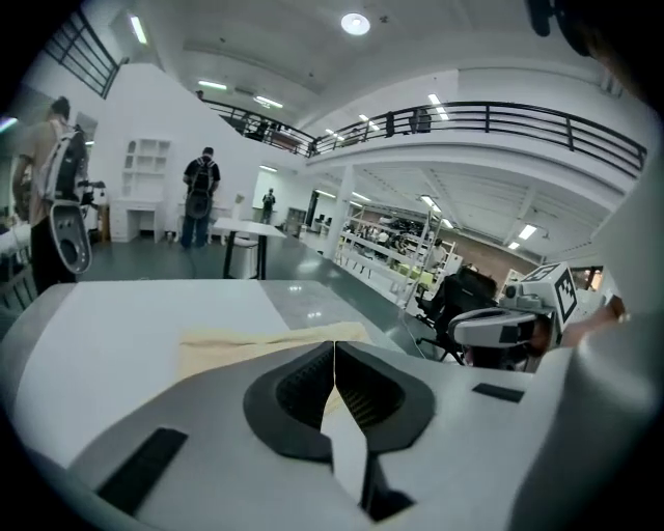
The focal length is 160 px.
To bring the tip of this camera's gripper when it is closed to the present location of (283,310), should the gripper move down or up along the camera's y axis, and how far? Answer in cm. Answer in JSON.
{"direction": "down", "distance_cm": 9.9}

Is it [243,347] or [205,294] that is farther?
[205,294]

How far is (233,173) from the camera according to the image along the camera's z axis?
9.176 feet

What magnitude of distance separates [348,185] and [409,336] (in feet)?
10.877

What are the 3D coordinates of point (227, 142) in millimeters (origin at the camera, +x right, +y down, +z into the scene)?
(-2232, -2577, 2443)

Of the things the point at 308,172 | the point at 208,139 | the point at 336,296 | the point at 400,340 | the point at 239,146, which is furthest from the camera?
the point at 308,172

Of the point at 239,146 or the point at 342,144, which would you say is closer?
the point at 239,146

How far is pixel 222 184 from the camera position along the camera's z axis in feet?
8.917

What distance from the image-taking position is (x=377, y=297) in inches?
103.64

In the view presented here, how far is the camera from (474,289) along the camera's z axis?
3.011ft

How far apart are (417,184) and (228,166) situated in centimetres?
465.2

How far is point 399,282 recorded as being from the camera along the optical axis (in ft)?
8.371

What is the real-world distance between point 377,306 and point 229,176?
3877 mm

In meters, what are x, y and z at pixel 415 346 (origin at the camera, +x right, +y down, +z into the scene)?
(0.946, 0.956, 1.567)

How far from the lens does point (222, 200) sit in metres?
2.842

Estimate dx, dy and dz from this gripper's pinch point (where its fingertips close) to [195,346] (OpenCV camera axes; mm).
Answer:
(-316, 132, 149)

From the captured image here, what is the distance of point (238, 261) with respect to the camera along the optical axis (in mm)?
2378

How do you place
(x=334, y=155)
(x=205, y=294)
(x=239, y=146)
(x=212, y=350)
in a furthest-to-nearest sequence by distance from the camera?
(x=334, y=155), (x=239, y=146), (x=205, y=294), (x=212, y=350)

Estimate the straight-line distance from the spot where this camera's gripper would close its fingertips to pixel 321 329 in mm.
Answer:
358

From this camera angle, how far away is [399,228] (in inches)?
101.80

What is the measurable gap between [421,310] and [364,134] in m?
4.392

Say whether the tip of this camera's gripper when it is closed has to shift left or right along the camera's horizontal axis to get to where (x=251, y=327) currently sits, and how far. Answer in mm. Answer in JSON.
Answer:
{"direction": "left", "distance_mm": 230}

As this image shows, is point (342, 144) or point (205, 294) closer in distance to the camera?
point (205, 294)

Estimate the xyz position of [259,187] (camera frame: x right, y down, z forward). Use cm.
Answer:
(-277.2, -291.4, 526.4)

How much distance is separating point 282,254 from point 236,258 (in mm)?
1146

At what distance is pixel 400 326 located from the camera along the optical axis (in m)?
1.931

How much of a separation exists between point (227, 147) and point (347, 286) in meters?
3.794
